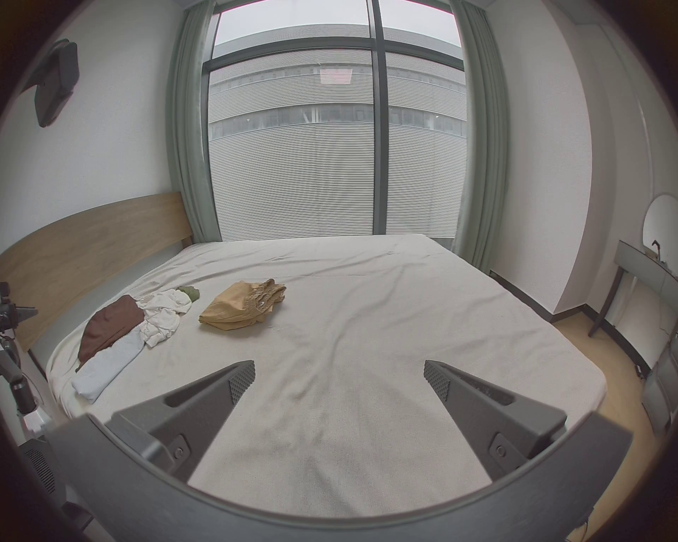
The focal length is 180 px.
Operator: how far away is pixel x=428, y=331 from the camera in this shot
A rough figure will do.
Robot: 18 in
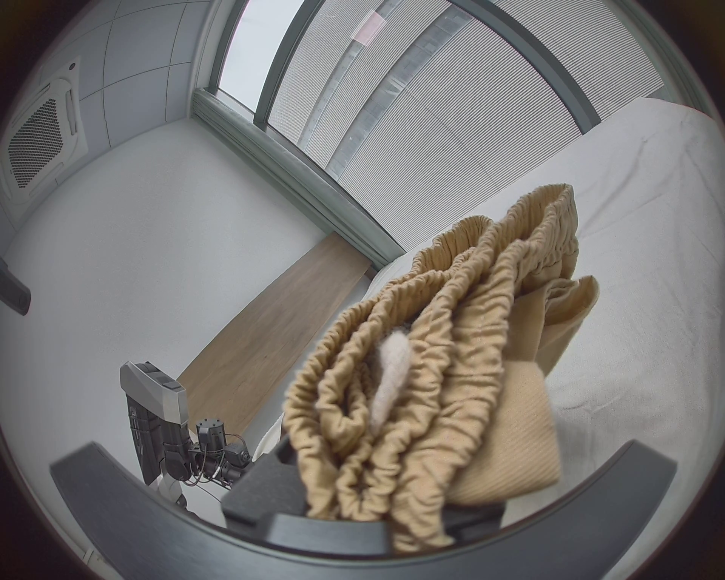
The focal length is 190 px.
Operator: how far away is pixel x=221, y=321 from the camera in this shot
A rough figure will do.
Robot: 36 in
